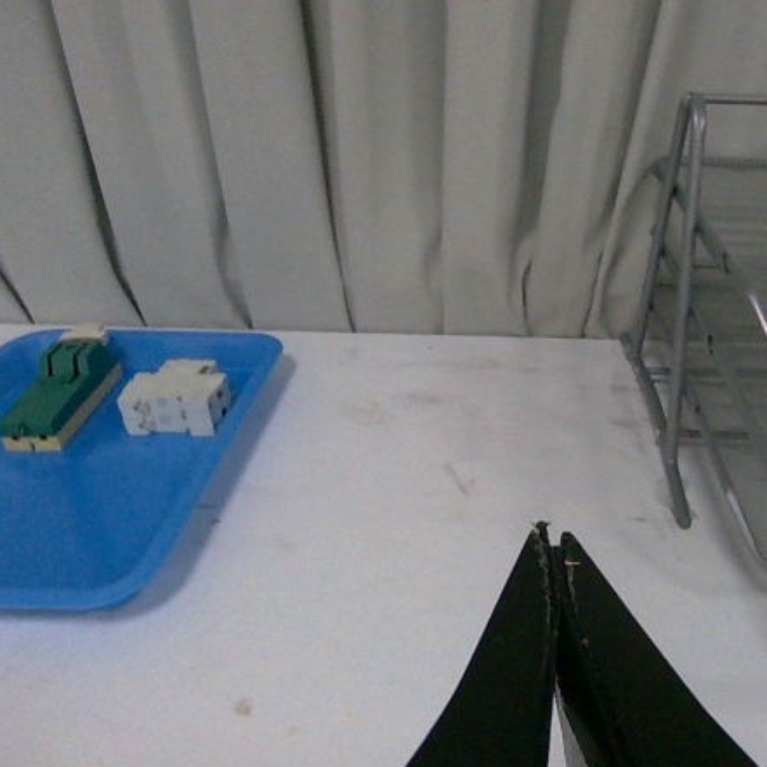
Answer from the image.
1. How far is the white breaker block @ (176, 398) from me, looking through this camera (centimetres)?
The depth is 55.9 cm.
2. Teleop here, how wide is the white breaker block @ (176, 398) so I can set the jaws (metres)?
Around 0.087 m across.
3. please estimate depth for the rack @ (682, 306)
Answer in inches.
It's 19.4 in away.
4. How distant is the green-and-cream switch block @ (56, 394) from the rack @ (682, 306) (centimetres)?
The distance is about 50.7 cm.
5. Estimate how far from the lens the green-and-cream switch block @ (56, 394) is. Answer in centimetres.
That's 57.2 cm.
